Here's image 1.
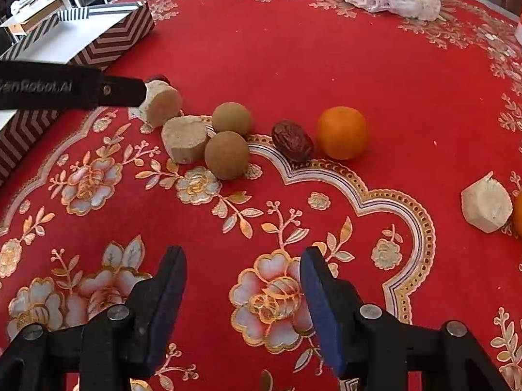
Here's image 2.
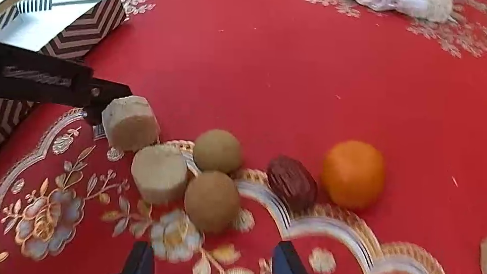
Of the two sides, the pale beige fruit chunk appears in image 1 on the right.
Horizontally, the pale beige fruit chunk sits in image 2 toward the left.
